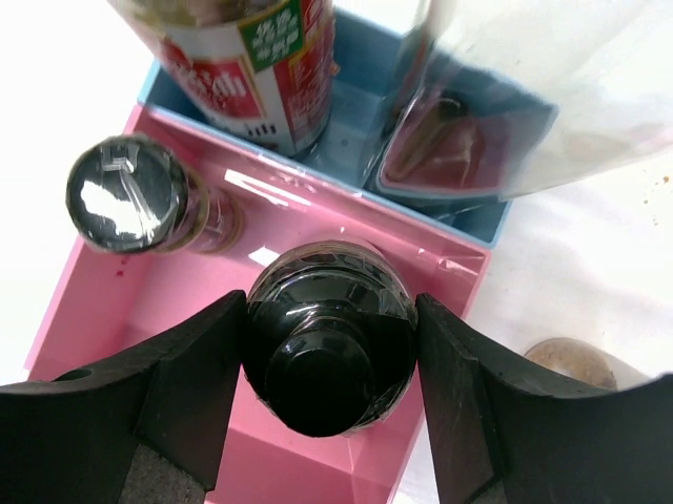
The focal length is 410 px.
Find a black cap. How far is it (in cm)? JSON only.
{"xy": [319, 373], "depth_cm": 9.6}
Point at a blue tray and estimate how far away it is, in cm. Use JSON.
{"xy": [372, 55], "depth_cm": 20.5}
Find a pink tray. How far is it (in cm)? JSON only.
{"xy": [113, 301], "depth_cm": 21.2}
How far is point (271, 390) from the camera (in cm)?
9.9
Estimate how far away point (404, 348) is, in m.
0.120
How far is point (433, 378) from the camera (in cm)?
11.2
